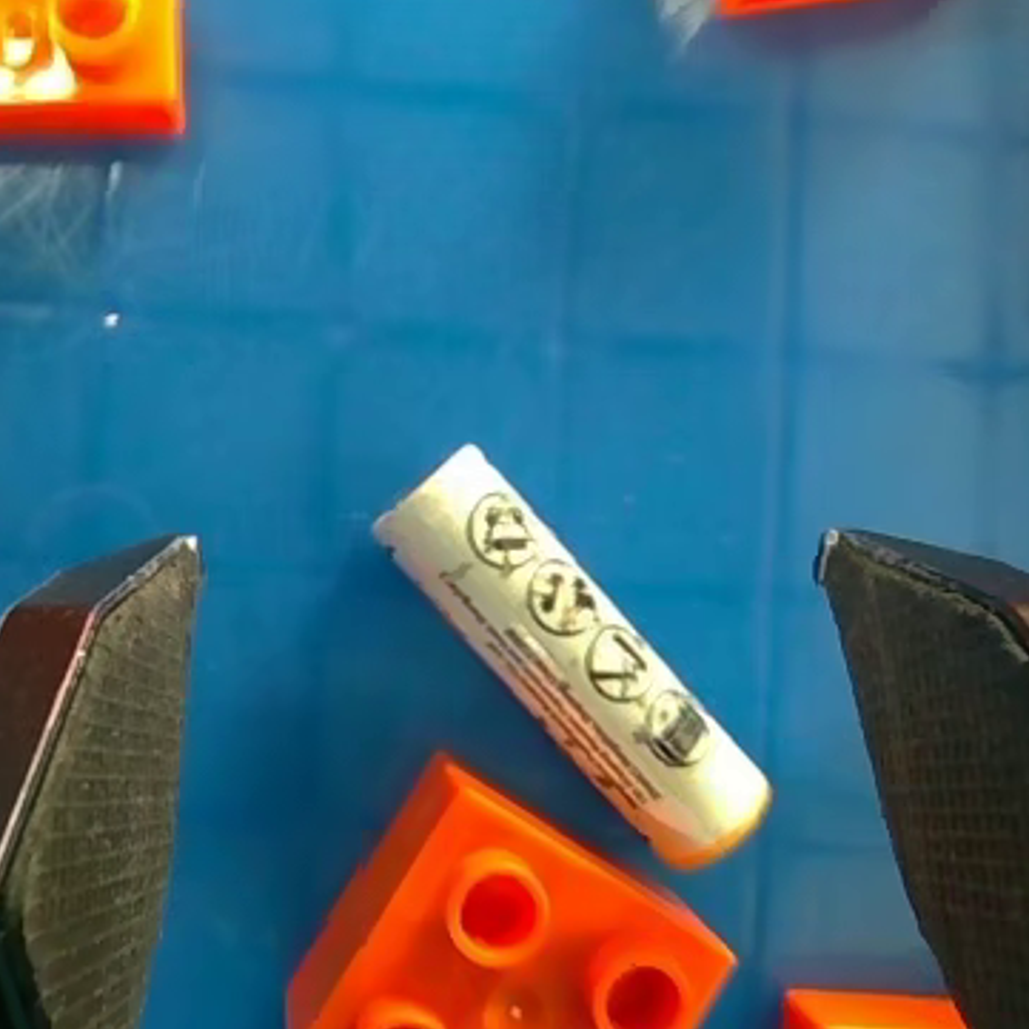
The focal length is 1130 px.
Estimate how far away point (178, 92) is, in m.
0.13
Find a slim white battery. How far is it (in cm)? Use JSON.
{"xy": [574, 657], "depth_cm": 12.0}
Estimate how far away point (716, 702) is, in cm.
13.8
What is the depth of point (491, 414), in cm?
13.6
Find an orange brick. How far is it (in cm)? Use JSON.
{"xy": [505, 962], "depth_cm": 11.2}
